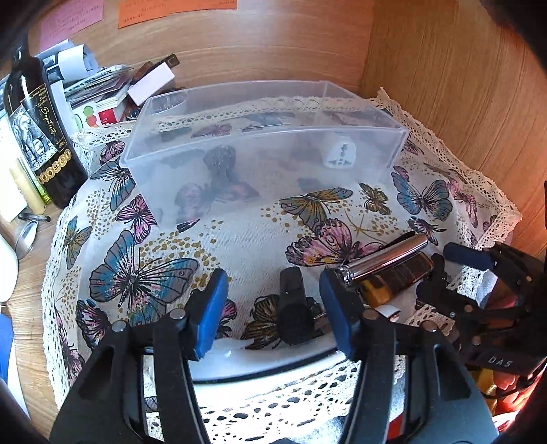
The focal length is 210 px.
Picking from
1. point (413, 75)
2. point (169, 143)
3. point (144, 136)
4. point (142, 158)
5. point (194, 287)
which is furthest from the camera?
point (413, 75)

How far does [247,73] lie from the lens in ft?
1.077

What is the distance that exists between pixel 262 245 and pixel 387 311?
0.102 m

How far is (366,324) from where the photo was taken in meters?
0.067

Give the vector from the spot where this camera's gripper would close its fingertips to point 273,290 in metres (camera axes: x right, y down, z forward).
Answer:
(0.000, 0.013, 0.007)

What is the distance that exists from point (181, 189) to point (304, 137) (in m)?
0.096

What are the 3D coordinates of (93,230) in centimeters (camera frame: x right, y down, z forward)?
(-17.7, 0.9, 14.9)

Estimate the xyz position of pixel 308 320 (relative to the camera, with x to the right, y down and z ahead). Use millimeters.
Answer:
(17, 49, 94)

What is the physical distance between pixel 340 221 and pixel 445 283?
0.397 ft

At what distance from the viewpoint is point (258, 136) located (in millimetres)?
129

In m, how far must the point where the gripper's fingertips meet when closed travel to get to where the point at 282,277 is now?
0.006

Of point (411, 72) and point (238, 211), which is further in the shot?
point (411, 72)

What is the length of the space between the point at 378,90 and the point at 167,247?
1.672 feet

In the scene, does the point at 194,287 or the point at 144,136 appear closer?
the point at 194,287

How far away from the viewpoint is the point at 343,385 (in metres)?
0.094

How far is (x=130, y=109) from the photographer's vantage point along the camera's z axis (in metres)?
0.228

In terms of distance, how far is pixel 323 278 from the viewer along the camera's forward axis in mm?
107

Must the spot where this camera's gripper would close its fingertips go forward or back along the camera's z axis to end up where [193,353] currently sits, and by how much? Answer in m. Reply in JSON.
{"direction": "back", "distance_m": 0.069}

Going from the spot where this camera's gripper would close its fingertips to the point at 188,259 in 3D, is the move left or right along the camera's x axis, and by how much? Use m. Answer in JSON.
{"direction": "left", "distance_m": 0.064}

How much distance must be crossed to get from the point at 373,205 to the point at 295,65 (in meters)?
0.342

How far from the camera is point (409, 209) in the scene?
0.656ft

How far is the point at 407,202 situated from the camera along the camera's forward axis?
208mm

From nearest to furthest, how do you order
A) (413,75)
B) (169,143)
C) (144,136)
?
(144,136) < (169,143) < (413,75)

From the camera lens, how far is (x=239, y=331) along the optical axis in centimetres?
11.8

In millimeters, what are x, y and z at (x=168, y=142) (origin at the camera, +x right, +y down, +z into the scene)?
(-146, -108, 250)

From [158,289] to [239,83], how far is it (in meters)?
0.244
